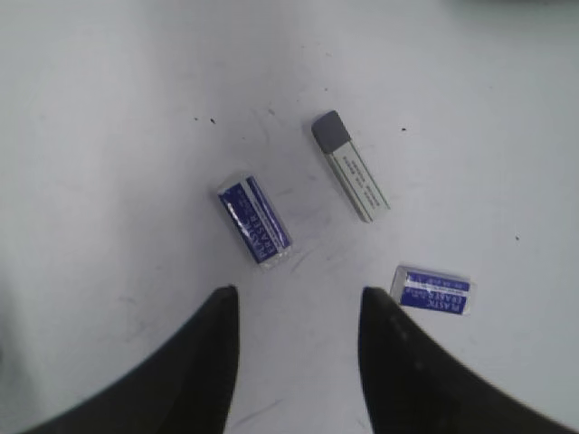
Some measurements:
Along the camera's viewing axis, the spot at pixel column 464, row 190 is 27.2 cm out.
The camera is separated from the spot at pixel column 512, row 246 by 28.7 cm.
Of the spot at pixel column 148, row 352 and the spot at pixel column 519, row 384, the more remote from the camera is the spot at pixel column 519, row 384.
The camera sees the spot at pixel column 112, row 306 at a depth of 23.1 cm.
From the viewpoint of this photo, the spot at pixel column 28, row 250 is 21.7 cm away.
